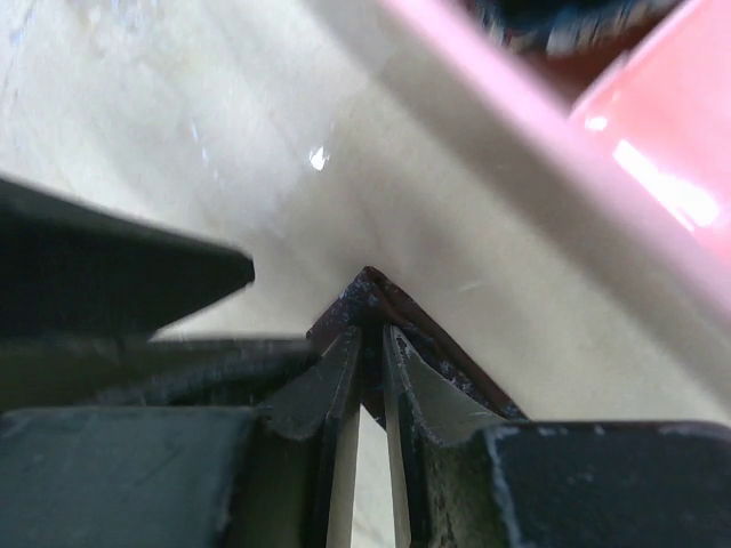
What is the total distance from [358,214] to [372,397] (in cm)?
6.1

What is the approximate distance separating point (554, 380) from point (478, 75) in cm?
9.6

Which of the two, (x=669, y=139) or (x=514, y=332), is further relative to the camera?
(x=514, y=332)

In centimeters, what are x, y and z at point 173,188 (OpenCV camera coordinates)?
(-7.9, -3.6, 17.5)

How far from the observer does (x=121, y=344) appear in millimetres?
72

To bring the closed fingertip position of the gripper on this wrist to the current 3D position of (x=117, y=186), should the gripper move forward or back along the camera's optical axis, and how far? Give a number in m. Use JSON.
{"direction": "forward", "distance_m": 0.035}

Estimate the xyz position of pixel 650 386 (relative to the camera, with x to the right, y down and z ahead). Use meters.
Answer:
(0.082, 0.031, 0.132)

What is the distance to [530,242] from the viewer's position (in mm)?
136

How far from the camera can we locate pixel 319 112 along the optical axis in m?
0.15

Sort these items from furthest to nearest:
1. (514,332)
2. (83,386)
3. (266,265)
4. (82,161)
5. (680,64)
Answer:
(82,161), (266,265), (514,332), (680,64), (83,386)

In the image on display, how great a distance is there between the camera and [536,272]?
13.7cm

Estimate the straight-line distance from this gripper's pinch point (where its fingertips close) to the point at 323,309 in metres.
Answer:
0.02

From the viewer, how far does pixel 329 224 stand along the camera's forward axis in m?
0.16

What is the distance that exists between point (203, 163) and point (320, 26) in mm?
65

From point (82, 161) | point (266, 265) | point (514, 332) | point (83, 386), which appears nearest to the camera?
point (83, 386)

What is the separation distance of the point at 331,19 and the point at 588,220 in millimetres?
101

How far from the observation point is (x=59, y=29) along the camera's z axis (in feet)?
0.58

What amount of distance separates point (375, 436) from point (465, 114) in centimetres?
11.6

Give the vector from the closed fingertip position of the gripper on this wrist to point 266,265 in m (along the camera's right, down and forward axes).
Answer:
(-0.039, -0.024, 0.018)

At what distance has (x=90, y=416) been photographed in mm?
33

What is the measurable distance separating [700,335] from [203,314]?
17.1 cm

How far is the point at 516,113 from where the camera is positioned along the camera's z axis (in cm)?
13.0

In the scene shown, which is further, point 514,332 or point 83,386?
point 514,332

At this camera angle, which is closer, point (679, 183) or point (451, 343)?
point (679, 183)

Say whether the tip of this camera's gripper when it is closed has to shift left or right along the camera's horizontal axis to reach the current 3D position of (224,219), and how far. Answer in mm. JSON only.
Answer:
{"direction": "left", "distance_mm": 55}

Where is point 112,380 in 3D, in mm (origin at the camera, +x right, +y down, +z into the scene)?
(-39, 15, 66)

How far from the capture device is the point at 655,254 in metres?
0.12
